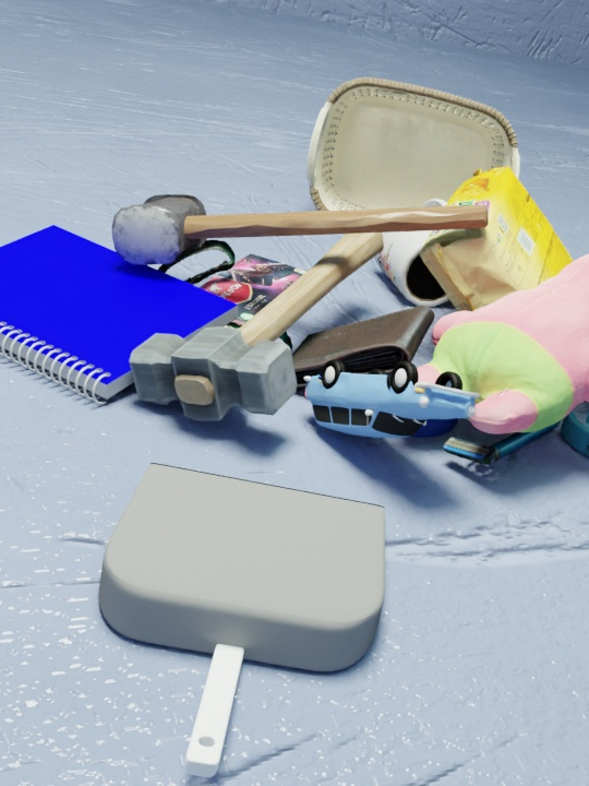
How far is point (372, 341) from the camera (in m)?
0.832
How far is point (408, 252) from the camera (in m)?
1.032
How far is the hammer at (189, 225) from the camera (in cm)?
88.5
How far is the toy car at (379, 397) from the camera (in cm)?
74.0
